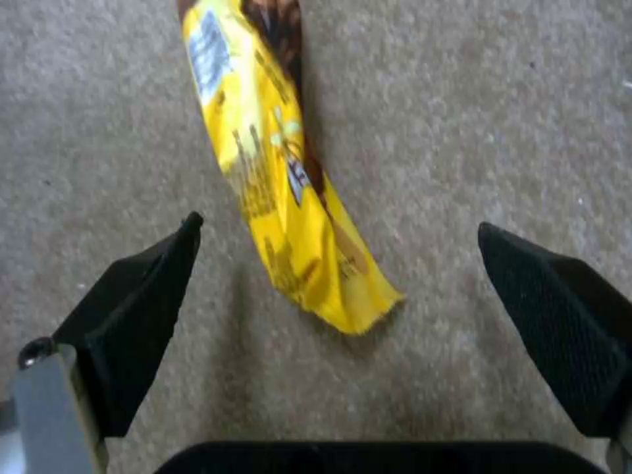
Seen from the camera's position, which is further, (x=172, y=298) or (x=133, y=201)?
(x=133, y=201)

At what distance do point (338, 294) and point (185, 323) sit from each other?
0.076m

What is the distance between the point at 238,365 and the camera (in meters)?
0.136

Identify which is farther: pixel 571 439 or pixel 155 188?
pixel 155 188

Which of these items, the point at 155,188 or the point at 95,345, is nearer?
the point at 95,345

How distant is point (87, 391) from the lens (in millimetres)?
70

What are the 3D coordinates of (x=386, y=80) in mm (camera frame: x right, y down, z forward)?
(40, -67, 181)

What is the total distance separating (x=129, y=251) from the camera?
15.0 cm

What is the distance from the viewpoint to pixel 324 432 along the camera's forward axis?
0.130 metres

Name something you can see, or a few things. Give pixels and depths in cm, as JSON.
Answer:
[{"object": "yellow snack wrapper", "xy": [284, 191], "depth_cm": 10.8}]

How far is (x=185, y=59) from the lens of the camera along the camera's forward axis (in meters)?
0.183

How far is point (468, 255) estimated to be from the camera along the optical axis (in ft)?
0.497

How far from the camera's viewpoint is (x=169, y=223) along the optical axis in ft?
0.505

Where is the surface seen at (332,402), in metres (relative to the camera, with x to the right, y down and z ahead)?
(0.006, 0.052, 0.133)

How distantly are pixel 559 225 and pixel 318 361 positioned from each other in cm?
12.8

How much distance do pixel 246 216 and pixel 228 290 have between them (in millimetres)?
33

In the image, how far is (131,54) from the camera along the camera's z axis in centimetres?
18.4

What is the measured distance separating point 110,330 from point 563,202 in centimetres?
19.5
